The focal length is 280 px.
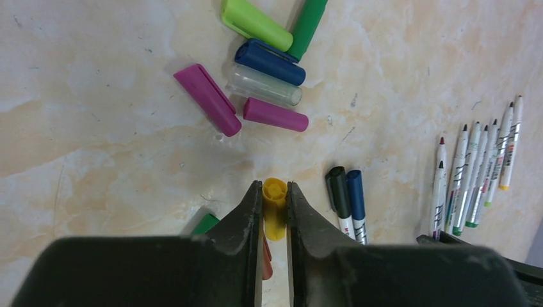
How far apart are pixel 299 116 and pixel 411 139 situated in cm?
13.6

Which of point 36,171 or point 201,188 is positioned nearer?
point 36,171

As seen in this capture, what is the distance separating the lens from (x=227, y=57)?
145 mm

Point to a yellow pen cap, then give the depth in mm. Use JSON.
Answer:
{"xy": [275, 201], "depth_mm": 128}

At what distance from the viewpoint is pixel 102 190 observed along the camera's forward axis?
0.423 ft

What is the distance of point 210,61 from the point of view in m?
0.141

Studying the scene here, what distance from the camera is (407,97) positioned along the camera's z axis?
23.0 centimetres

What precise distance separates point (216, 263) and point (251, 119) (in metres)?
0.115

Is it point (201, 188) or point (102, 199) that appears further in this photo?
point (201, 188)

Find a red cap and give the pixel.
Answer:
[266, 263]

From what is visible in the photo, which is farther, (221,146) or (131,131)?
(221,146)

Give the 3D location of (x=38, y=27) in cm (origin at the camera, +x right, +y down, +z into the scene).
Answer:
(-9.1, -4.8, 10.4)

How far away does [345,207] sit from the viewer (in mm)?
207

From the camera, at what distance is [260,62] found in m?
0.143

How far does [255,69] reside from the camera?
147 millimetres

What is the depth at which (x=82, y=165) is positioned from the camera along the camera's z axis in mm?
122

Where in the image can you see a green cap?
(206, 224)

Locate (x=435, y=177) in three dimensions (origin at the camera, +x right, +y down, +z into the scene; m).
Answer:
(0.164, 0.025, 0.283)

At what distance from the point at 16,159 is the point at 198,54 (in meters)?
0.088

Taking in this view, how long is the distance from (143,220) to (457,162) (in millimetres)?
303
